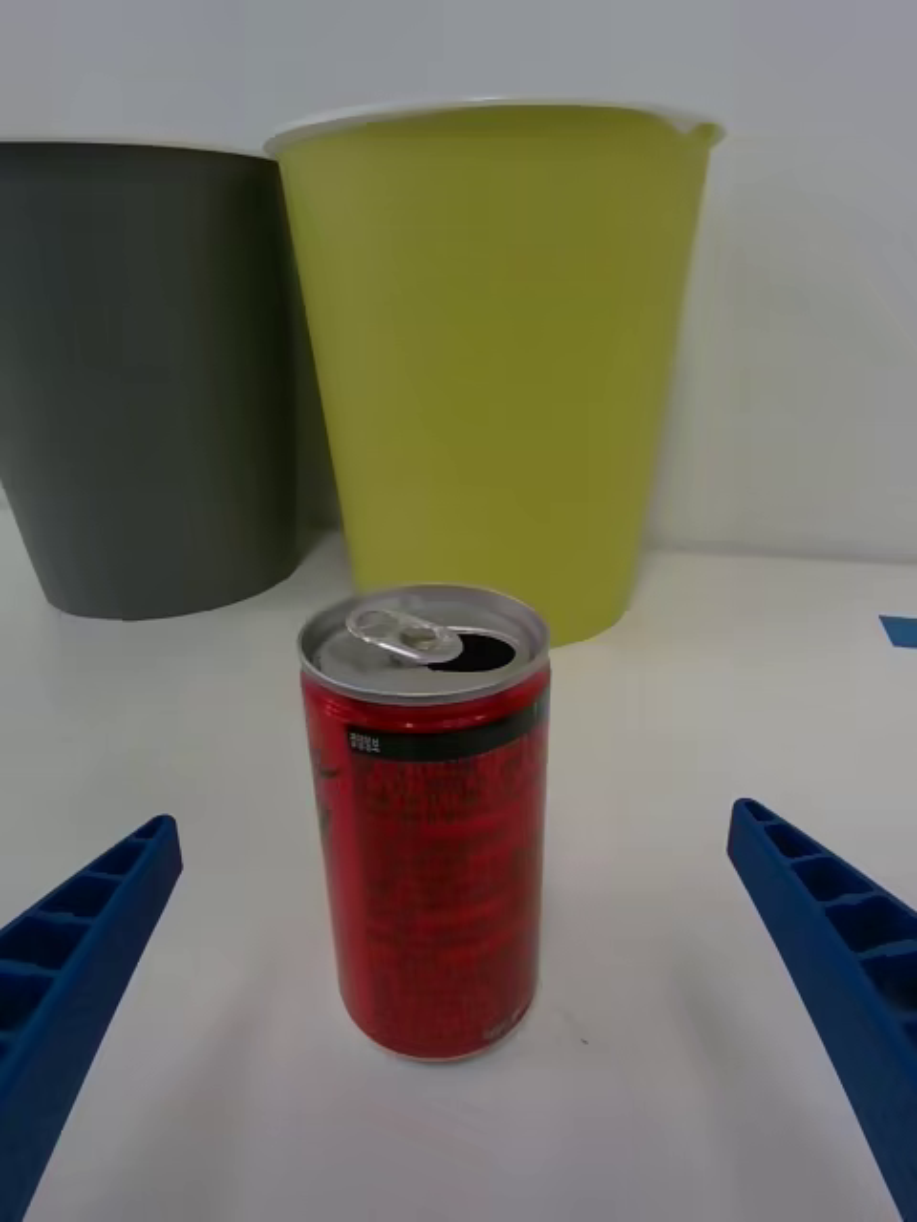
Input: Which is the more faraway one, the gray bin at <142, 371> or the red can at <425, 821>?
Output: the gray bin
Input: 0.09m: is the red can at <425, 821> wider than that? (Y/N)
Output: N
